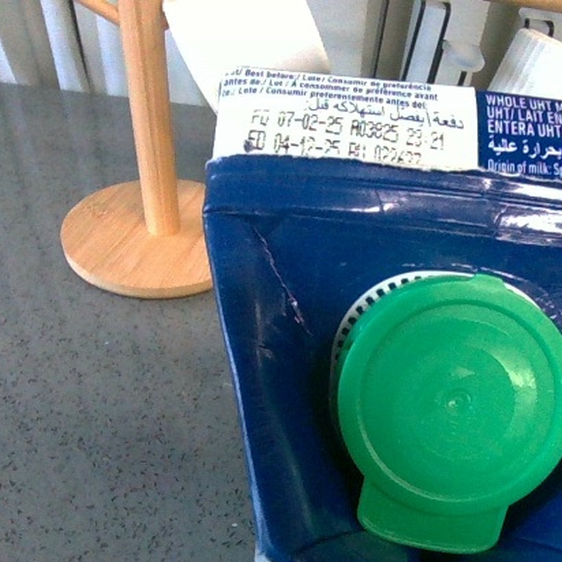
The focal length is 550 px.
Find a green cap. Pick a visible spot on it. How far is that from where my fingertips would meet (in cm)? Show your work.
Where the fingertips would meet: pixel (398, 450), depth ≈ 10.2 cm
Green cap: pixel (457, 392), depth ≈ 6.7 cm
Forward = object depth - fingertip depth = 6.7 - 10.2 = -3.5 cm
Right of the fingertips ≈ 0.4 cm
Down from the fingertips ≈ -1.4 cm
Distance = √(forward² + right² + down²) = √((-3.5)² + 0.4² + (-1.4)²) = 3.8 cm
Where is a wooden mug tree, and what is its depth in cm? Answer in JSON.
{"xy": [134, 239], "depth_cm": 35.2}
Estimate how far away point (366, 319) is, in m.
0.067
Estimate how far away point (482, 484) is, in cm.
6.7
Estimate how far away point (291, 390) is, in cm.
7.2
